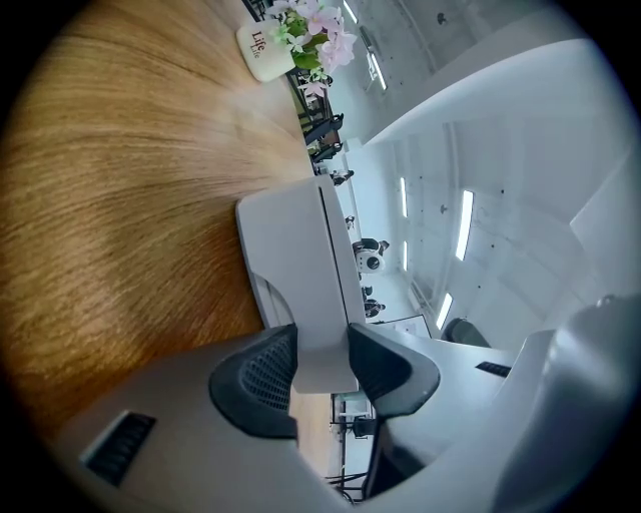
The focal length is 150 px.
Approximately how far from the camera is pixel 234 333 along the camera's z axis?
0.304ft

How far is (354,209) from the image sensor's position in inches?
213.23

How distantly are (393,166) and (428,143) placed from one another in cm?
183.5

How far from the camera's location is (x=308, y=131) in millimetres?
1374

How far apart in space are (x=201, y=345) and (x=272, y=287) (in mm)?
65

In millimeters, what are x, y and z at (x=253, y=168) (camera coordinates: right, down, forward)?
(-80, -102, 159)

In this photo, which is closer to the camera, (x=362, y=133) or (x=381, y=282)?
(x=362, y=133)

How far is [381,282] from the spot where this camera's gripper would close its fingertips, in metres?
6.306

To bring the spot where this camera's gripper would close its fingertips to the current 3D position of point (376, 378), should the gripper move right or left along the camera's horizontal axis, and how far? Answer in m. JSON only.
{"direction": "right", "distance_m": 0.021}

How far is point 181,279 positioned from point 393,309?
20.280 ft

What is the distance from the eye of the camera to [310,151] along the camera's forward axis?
2.178m

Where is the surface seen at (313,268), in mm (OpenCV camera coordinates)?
(-5, 10, 102)

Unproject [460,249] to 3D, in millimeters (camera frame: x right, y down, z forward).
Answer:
(2623, -75, 2271)

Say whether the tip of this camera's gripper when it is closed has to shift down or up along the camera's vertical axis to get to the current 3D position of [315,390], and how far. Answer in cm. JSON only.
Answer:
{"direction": "down", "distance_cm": 6.8}

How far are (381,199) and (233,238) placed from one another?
19.309ft

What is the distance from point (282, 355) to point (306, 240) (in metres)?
0.076

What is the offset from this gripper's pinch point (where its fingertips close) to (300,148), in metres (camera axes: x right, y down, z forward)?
(-0.084, -0.454, 0.398)

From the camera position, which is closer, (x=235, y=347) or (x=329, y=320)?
(x=235, y=347)

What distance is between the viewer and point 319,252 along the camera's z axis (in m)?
0.107

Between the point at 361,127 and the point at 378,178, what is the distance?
6.399ft

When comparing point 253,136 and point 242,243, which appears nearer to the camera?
point 242,243

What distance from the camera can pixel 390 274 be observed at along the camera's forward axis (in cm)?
602.4

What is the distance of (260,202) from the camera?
10.6cm

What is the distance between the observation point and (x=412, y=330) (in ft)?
5.788

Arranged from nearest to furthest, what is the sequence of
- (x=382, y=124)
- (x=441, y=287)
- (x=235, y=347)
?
(x=235, y=347), (x=382, y=124), (x=441, y=287)

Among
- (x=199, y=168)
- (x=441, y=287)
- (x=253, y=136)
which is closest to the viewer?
(x=199, y=168)

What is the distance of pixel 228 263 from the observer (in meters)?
0.104
